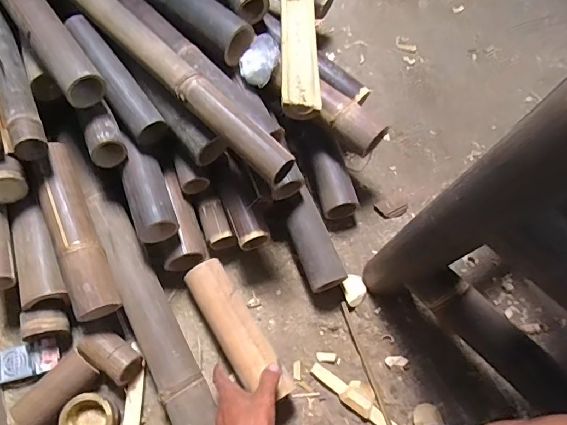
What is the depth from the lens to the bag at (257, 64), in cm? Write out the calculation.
Edges: (271, 36), (246, 83)
True span parallel to the image plane ≈ 9.3 cm
Apparent span = √((271 - 246)² + (83 - 36)²) = 53 px
Focal length ≈ 420 px
Depth = focal length · true span / apparent span = 420 · 9.3 / 53 = 73.7 cm
